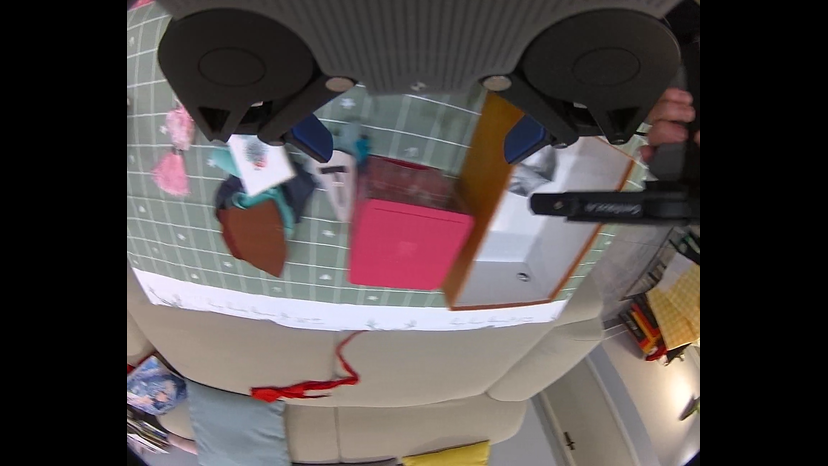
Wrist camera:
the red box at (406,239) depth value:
285 millimeters
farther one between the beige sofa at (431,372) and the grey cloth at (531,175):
the beige sofa
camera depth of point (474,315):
615 millimeters
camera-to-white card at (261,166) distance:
282 millimeters
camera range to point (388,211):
261 millimeters
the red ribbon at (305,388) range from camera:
657 millimeters
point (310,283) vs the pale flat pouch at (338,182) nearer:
the pale flat pouch at (338,182)
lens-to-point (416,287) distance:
332 millimeters
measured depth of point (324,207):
373 millimeters
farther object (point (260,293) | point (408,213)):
point (260,293)
